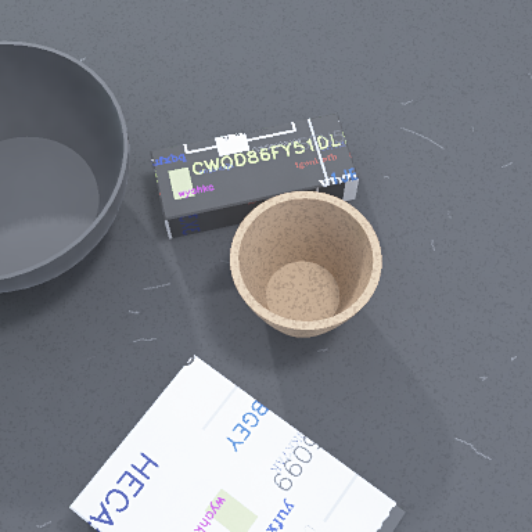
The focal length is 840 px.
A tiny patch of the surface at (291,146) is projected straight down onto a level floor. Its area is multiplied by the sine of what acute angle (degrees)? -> 90 deg
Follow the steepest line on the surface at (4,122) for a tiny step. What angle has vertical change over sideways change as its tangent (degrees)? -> 54 deg
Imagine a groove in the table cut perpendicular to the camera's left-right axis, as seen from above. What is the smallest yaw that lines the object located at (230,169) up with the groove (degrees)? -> 78 deg
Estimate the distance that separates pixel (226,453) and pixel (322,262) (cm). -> 9.5 cm
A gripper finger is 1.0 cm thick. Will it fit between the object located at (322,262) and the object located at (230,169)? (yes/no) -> yes
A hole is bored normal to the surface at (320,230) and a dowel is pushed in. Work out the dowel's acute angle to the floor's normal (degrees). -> 75 deg
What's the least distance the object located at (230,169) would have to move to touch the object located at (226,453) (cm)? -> 6.3 cm
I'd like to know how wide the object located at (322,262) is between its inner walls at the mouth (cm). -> 5.1 cm
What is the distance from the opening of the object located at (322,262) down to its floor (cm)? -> 3.8 cm
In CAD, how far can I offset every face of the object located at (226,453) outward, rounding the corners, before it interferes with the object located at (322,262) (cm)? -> 2.6 cm
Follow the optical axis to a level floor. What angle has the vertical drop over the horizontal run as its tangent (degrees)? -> 66 deg
